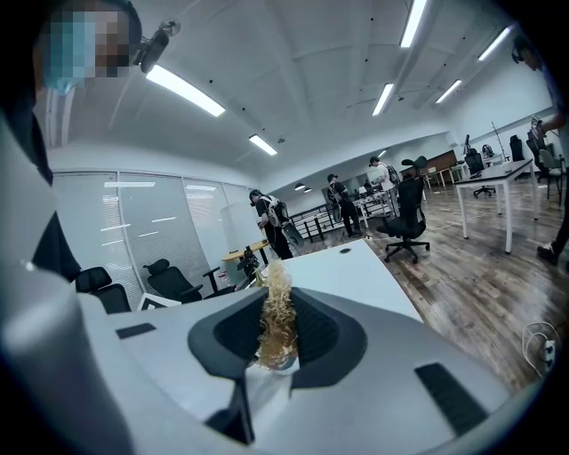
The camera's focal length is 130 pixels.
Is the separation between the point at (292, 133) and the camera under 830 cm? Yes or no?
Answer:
yes
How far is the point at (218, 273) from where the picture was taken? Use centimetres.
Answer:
220.2 cm
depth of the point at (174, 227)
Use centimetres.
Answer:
176.7 cm
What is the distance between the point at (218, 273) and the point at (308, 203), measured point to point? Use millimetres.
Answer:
4273 mm
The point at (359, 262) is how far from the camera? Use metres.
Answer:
0.470 m
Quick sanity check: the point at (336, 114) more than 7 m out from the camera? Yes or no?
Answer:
no
